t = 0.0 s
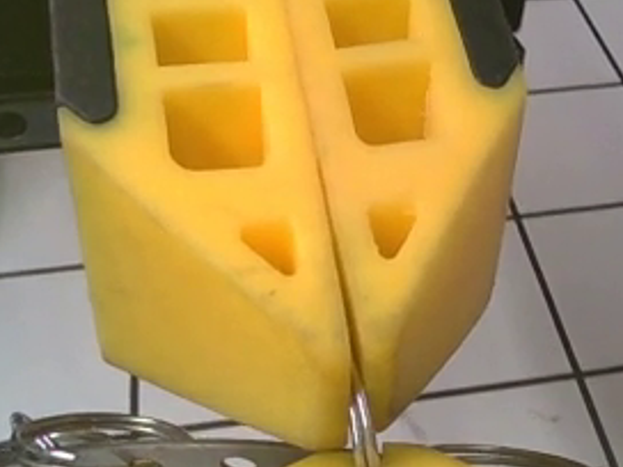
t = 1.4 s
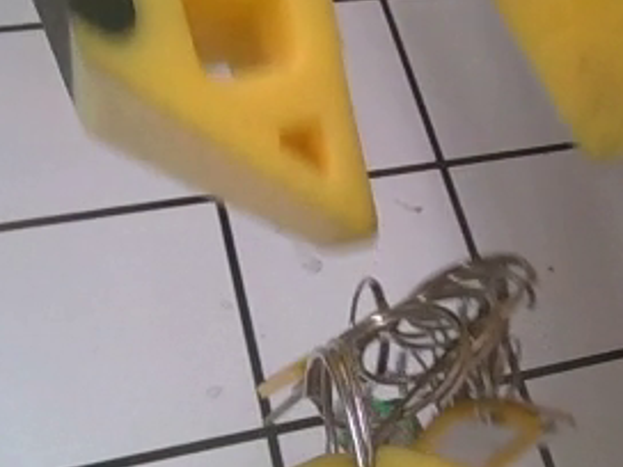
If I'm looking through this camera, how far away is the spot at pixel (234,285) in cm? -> 36.1 cm
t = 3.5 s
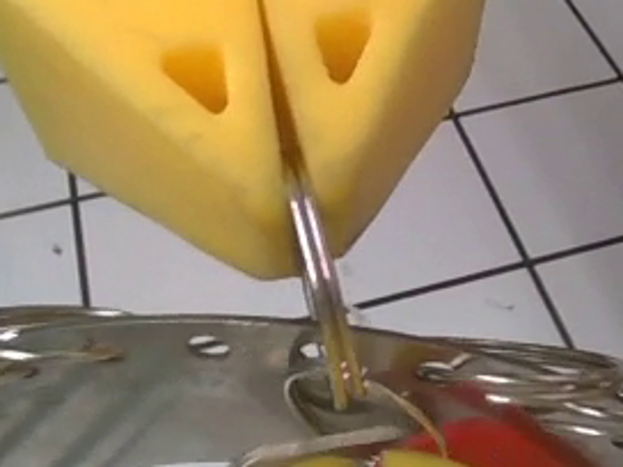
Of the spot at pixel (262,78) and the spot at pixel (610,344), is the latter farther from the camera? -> yes
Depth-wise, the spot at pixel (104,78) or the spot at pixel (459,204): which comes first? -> the spot at pixel (104,78)
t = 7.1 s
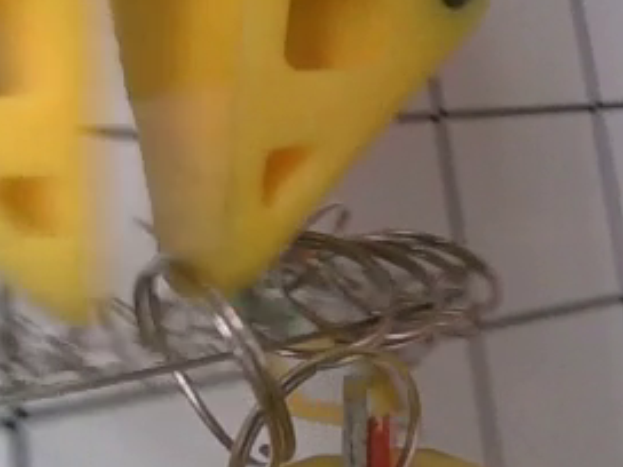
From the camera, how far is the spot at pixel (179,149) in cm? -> 8.8 cm
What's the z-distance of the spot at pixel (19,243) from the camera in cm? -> 7.3 cm
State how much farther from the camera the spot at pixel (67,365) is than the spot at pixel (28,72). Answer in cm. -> 26.9 cm
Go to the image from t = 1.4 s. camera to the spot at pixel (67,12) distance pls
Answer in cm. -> 8.4 cm
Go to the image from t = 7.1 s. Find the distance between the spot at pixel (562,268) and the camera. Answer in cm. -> 44.4 cm
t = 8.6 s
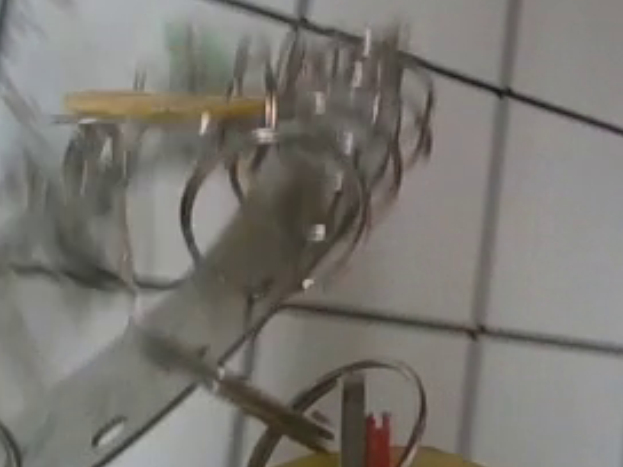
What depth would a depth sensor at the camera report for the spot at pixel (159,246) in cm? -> 29.7 cm
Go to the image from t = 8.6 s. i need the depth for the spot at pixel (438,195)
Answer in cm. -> 35.6 cm
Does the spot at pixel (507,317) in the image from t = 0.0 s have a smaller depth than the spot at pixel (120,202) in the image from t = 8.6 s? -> no
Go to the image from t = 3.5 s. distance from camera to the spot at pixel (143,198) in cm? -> 9.0 cm
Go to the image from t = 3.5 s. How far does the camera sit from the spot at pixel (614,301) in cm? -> 40.5 cm
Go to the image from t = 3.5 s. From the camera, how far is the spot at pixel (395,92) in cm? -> 7.6 cm
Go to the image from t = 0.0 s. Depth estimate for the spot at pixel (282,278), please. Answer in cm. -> 8.4 cm
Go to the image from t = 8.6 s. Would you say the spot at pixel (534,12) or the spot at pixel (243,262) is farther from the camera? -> the spot at pixel (534,12)
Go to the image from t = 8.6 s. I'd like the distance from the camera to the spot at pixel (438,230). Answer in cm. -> 35.6 cm
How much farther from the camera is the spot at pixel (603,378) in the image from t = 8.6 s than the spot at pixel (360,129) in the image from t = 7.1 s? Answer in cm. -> 32.0 cm
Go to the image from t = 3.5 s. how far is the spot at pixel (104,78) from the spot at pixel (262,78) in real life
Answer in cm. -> 1.3 cm
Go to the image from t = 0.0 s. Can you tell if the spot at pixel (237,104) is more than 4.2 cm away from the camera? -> yes
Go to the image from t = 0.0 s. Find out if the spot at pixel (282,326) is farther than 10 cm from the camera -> no
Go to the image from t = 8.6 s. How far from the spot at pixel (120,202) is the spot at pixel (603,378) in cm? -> 23.5 cm
